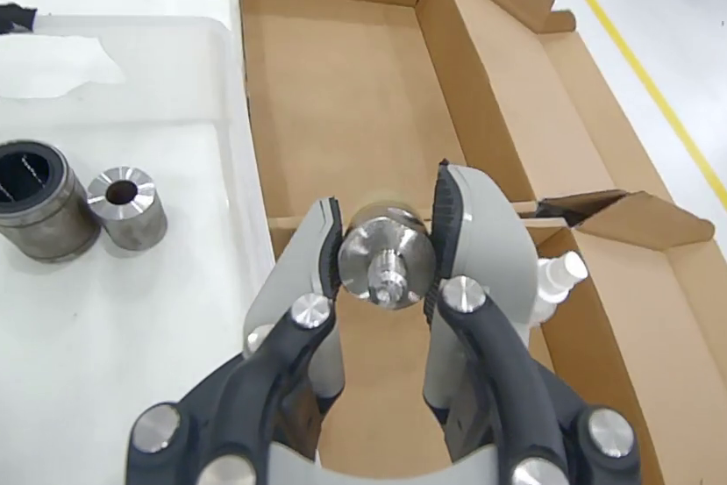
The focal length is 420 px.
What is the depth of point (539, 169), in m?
0.365
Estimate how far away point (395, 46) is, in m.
0.471
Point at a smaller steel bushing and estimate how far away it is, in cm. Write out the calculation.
Pixel: (131, 205)
Edge pixels: (107, 170), (151, 248)
Size in the image = √((151 - 107)² + (248 - 170)²) = 90 px
Physical size ≈ 6.1 cm
Distance = focal length · physical size / size in the image = 420 · 6.1 / 90 = 28.5 cm
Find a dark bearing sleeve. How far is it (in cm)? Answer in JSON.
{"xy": [29, 201], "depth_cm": 22.6}
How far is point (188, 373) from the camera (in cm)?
27.4
